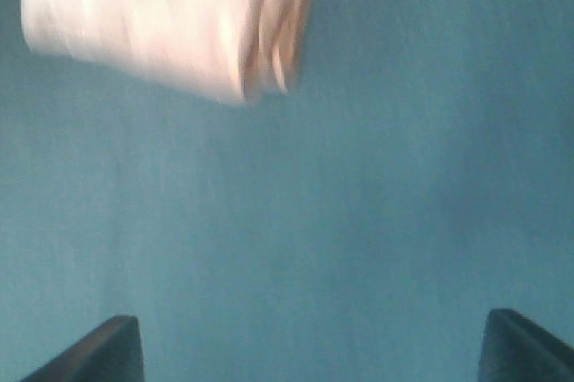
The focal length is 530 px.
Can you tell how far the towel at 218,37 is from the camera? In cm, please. Roughly 31cm.
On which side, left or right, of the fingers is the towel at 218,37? Left.
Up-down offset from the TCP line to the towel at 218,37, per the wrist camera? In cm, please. 6cm up.
